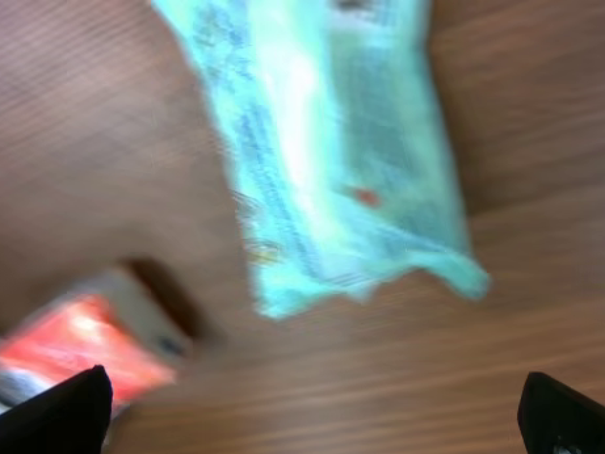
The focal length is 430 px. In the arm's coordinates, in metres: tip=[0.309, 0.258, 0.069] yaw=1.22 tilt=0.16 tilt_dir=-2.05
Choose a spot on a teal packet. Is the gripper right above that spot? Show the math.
Teal packet: at (332, 144)
Where the gripper would land: (349, 237)
Error right in the image ≈ -0.005 m
Error up in the image ≈ 0.041 m
Image right, in the arm's axes = (cos(yaw), sin(yaw)) = (cos(1.22), sin(1.22)) = (0.344, 0.939)
Image up, in the arm's axes = (-sin(yaw), cos(yaw)) = (-0.939, 0.344)
Move = error right × image right + error up × image up = -0.005 × (0.344, 0.939) + 0.041 × (-0.939, 0.344) = (-0.040, 0.009) m
Target = tip + move = (0.309, 0.258) + (-0.040, 0.009) = (0.269, 0.267) m
Length of the move = √((-0.040)² + 0.009²) = 0.041 m
Lined up (within 0.02 m)? 0.041 ≥ 0.02, so no
